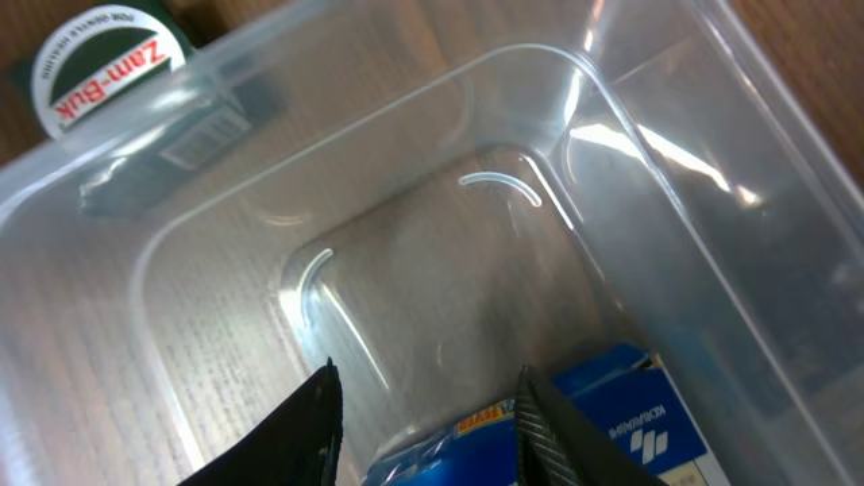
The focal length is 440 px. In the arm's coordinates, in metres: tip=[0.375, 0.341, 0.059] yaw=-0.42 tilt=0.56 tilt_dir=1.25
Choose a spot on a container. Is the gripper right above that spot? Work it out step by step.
Container: at (532, 182)
Going straight down, the gripper lands at: (439, 360)
Offset right in the image ≈ 0.034 m
Offset up in the image ≈ 0.066 m
Image right, in the arm's axes = (cos(yaw), sin(yaw)) = (cos(-0.42), sin(-0.42)) = (0.913, -0.408)
Image up, in the arm's axes = (-sin(yaw), cos(yaw)) = (0.408, 0.913)
Move = offset right × image right + offset up × image up = 0.034 × (0.913, -0.408) + 0.066 × (0.408, 0.913) = (0.058, 0.046) m
Goal = tip + move = (0.375, 0.341) + (0.058, 0.046) = (0.433, 0.387) m
Length of the move = √(0.058² + 0.046²) = 0.074 m
Lined up (within 0.02 m)? 0.074 ≥ 0.02, so no
